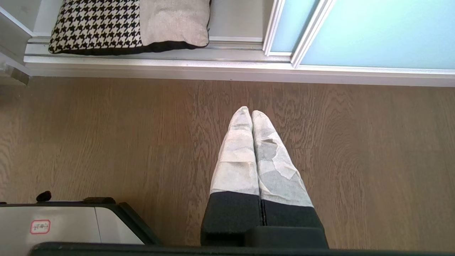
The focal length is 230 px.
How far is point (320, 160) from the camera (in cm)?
68.5
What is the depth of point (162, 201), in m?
0.655
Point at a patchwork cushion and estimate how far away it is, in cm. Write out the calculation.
Pixel: (128, 25)
Edge pixels: (53, 27), (208, 27)
Size in the image = 208 − 53 = 155 px
Real size ≈ 39.6 cm
Depth = focal length × real size / size in the image = 230 × 39.6 / 155 = 58.8 cm
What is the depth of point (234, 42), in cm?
70.1
